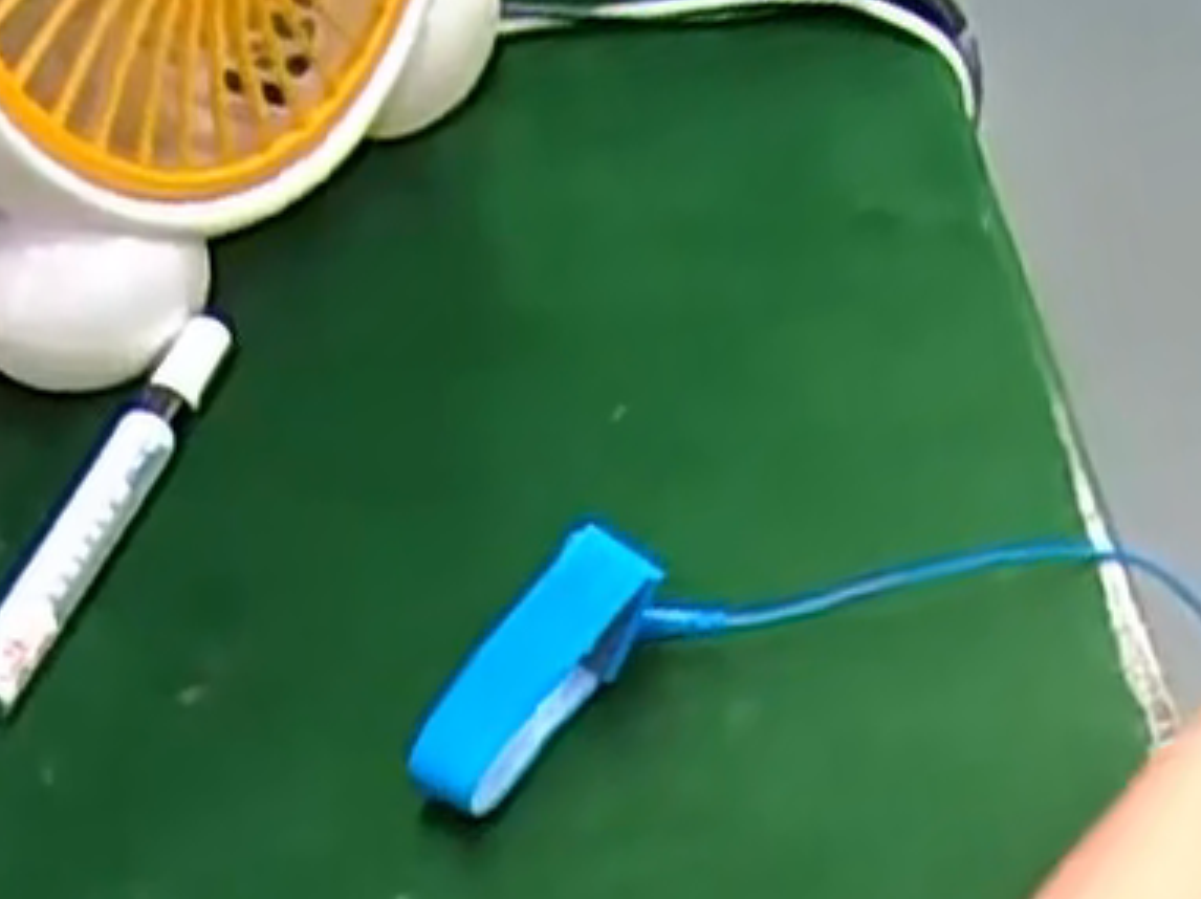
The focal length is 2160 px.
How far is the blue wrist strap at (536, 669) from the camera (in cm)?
50.9
